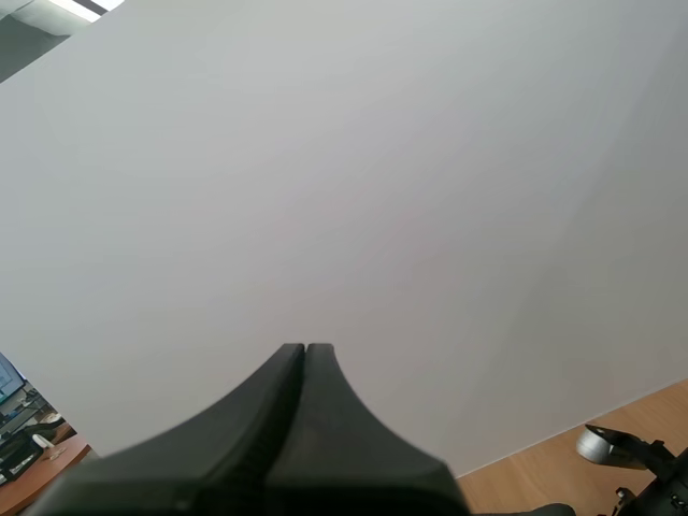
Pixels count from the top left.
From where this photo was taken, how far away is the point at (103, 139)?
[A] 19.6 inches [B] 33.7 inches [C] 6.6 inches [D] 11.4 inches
A
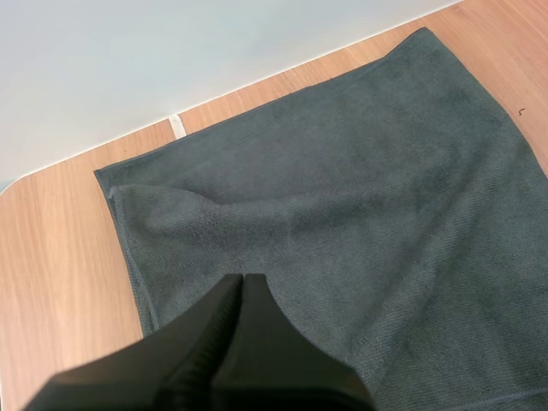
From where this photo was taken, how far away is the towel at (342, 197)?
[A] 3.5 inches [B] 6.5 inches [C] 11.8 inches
C
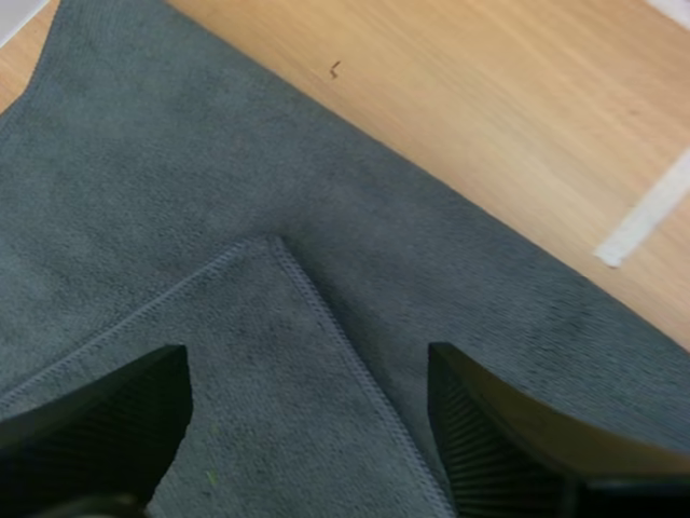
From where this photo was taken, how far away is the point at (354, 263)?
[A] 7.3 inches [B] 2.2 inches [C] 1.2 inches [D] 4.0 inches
A
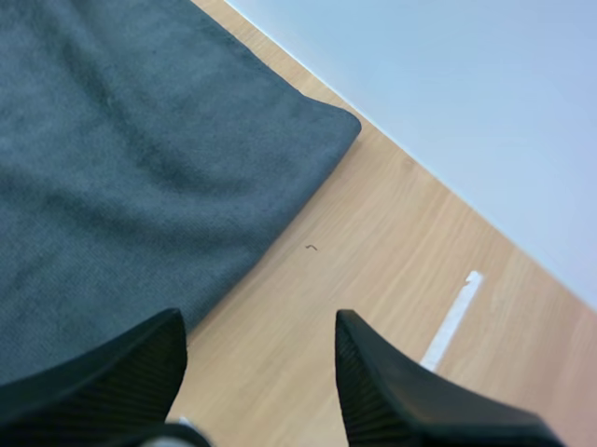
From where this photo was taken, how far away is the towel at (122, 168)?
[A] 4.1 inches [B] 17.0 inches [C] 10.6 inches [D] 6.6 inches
C
